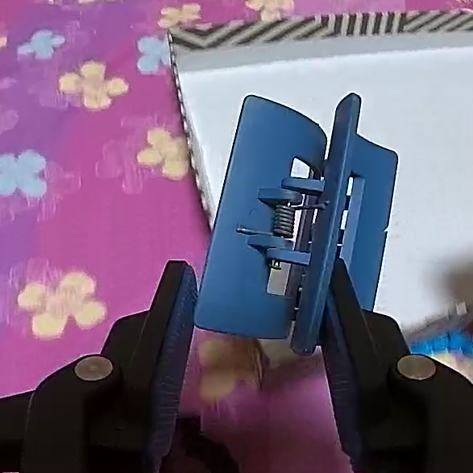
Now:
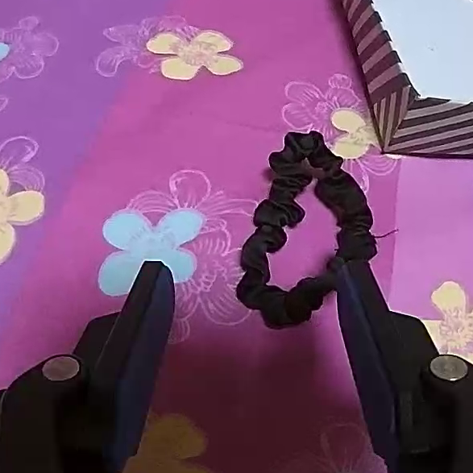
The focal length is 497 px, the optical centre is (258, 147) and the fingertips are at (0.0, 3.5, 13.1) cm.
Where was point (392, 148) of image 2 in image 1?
[258, 384]
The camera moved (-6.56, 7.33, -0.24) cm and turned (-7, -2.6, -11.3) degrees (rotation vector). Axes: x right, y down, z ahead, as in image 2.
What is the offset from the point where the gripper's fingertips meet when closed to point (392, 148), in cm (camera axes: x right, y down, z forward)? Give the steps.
In image 1: (258, 384)
Lens distortion: too large to triangulate
Depth ≈ 20.8 cm
Right of the camera ≈ 5.8 cm
Down from the camera ≈ 0.1 cm
Offset = (right, down, depth) - fingertips = (5.8, 0.1, 20.8) - (0.0, 3.5, 13.1) = (5.8, -3.4, 7.7) cm
Would closing now pinch that exact spot? no
